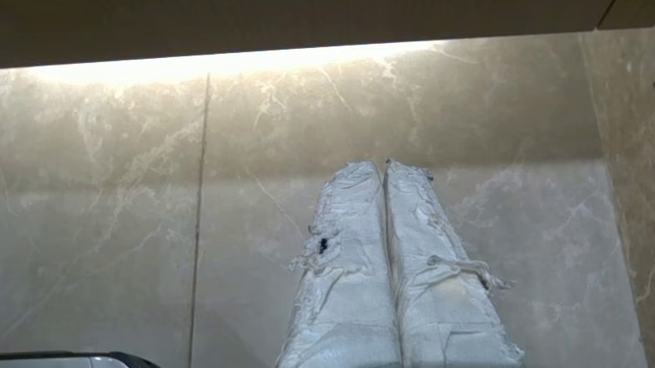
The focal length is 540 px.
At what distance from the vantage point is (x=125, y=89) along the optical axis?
0.823 m

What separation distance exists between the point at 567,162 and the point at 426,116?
0.663 ft

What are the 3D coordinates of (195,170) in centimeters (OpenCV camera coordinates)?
(-18.7, -1.9, 76.5)

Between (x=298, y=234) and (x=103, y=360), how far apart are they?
12.75 inches

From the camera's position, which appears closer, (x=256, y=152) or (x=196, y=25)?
(x=196, y=25)

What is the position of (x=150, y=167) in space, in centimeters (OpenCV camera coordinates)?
(-25.3, -2.4, 77.4)

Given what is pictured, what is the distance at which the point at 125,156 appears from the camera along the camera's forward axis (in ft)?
2.567

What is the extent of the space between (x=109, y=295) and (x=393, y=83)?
494mm

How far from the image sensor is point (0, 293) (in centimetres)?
72.2

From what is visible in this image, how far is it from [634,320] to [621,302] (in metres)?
0.026

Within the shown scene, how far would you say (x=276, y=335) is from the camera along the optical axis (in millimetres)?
675

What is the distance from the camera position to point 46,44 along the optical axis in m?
0.572

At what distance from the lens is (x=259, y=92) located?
80.1 centimetres

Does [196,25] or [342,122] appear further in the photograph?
[342,122]

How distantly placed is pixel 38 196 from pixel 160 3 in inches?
15.92

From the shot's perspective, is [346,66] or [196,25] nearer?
[196,25]

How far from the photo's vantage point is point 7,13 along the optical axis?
52.8 centimetres

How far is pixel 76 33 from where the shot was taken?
0.556 metres

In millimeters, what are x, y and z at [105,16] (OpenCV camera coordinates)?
(-217, -164, 533)

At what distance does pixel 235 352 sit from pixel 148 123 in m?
0.360

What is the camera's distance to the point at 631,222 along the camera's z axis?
25.58 inches
